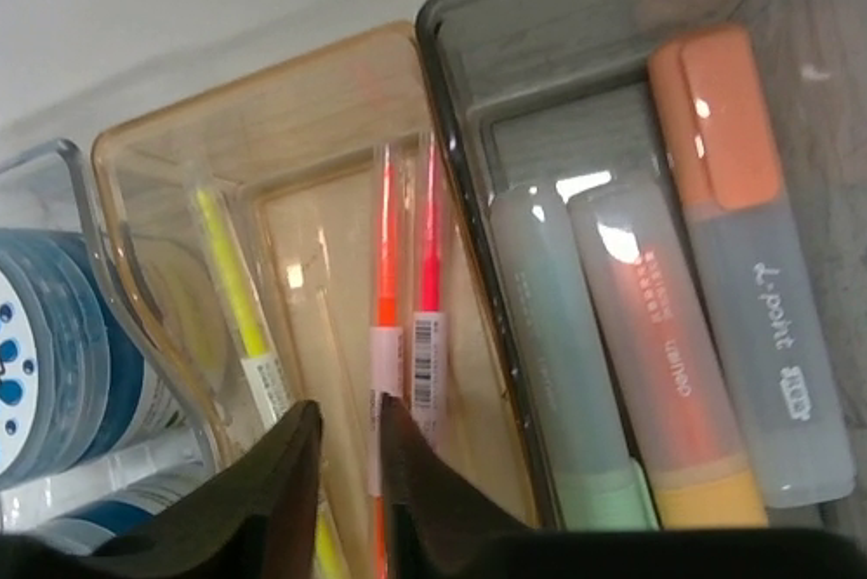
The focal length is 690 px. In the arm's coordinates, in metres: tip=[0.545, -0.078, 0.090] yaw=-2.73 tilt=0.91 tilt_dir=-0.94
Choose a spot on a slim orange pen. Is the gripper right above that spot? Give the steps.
Slim orange pen: pixel (388, 338)
Spot straight below the gripper: (408, 390)
Gap right in the image ≈ -0.005 m
Gap up in the image ≈ 0.015 m
Image right, in the arm's axes = (cos(yaw), sin(yaw)) = (cos(-2.73), sin(-2.73)) = (-0.916, -0.400)
Image up, in the arm's axes = (-sin(yaw), cos(yaw)) = (0.400, -0.916)
Move = gap right · image right + gap up · image up = -0.005 · (-0.916, -0.400) + 0.015 · (0.400, -0.916) = (0.011, -0.012) m
Target = tip + move = (0.545, -0.078) + (0.011, -0.012) = (0.556, -0.090) m
Distance to move = √(0.011² + (-0.012)²) = 0.016 m
Lined up (within 0.02 m)? 0.016 < 0.02, so yes
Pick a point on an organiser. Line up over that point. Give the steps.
Organiser: pixel (537, 49)
Spot straight below the gripper: (408, 390)
Gap right in the image ≈ 0.040 m
Gap up in the image ≈ 0.082 m
Image right, in the arm's axes = (cos(yaw), sin(yaw)) = (cos(-2.73), sin(-2.73)) = (-0.916, -0.400)
Image up, in the arm's axes = (-sin(yaw), cos(yaw)) = (0.400, -0.916)
Move = gap right · image right + gap up · image up = 0.040 · (-0.916, -0.400) + 0.082 · (0.400, -0.916) = (-0.004, -0.091) m
Target = tip + move = (0.545, -0.078) + (-0.004, -0.091) = (0.541, -0.169) m
Distance to move = √((-0.004)² + (-0.091)²) = 0.091 m
Lined up already (within 0.02 m)? 0.091 ≥ 0.02, so no
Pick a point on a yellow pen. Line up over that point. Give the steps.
Yellow pen: pixel (225, 258)
Spot straight below the gripper: (408, 390)
Gap right in the image ≈ -0.040 m
Gap up in the image ≈ 0.037 m
Image right, in the arm's axes = (cos(yaw), sin(yaw)) = (cos(-2.73), sin(-2.73)) = (-0.916, -0.400)
Image up, in the arm's axes = (-sin(yaw), cos(yaw)) = (0.400, -0.916)
Move = gap right · image right + gap up · image up = -0.040 · (-0.916, -0.400) + 0.037 · (0.400, -0.916) = (0.051, -0.018) m
Target = tip + move = (0.545, -0.078) + (0.051, -0.018) = (0.596, -0.096) m
Distance to move = √(0.051² + (-0.018)²) = 0.054 m
Lined up already (within 0.02 m)? 0.054 ≥ 0.02, so no
